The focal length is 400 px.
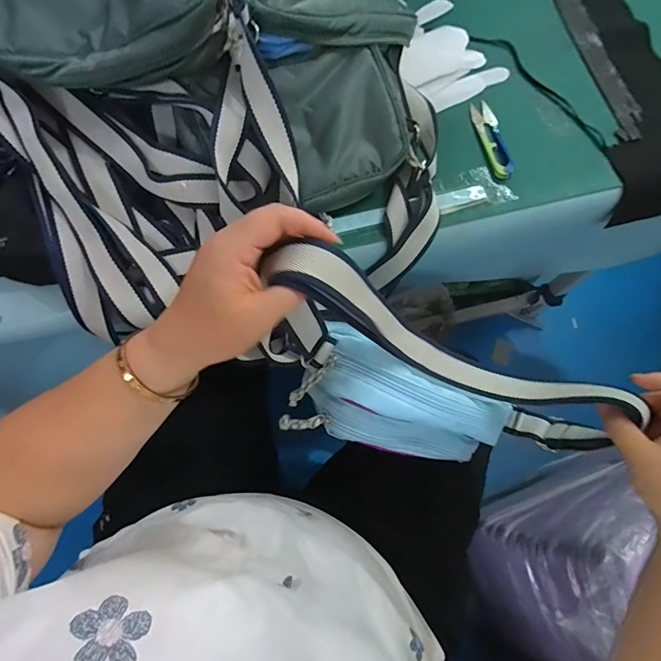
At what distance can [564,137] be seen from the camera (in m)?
0.49

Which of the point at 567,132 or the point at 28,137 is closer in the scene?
the point at 28,137

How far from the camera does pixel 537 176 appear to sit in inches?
18.56

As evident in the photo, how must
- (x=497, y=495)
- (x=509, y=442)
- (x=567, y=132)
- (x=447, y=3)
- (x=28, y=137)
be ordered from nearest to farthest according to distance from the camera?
(x=28, y=137) < (x=567, y=132) < (x=447, y=3) < (x=497, y=495) < (x=509, y=442)

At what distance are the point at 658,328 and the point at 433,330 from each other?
0.84 meters

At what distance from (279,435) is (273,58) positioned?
0.48 meters

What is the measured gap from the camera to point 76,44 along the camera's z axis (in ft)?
1.12

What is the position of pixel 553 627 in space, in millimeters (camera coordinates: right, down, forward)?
(377, 502, 684)

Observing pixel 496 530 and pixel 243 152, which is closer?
pixel 243 152

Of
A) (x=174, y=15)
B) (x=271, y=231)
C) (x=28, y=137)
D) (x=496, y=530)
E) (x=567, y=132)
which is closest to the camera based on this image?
(x=271, y=231)

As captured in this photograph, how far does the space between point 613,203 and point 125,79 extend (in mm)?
538

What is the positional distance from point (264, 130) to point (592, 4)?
1.891 feet

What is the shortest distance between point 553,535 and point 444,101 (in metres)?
0.70

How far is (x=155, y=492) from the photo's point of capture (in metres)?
0.56

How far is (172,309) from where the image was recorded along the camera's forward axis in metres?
0.26

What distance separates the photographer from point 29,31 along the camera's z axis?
1.086 ft

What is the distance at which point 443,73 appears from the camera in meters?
0.53

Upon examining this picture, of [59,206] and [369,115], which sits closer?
[59,206]

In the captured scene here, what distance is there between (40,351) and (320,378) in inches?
12.02

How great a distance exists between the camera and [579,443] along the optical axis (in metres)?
0.40

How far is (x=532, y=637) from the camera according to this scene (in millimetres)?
730

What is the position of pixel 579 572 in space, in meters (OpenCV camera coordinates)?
(0.370, 0.360, 0.602)

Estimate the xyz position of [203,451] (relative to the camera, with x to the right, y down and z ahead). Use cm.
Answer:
(-18.6, 17.8, 59.6)
